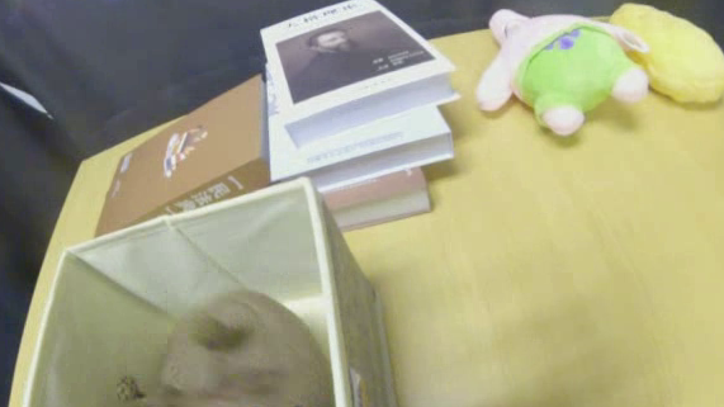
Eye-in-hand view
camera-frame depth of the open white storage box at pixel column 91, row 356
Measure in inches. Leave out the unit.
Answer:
8.9
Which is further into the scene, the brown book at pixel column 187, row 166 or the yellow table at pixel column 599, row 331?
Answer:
brown book
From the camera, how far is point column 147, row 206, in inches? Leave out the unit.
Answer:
17.4
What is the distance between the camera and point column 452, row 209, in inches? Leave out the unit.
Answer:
15.6
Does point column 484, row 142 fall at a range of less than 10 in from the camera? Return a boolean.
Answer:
false
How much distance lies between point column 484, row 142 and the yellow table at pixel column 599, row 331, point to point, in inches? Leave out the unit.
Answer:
9.8
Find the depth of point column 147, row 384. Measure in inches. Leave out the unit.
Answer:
10.5
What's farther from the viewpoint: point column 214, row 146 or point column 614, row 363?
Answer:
point column 214, row 146
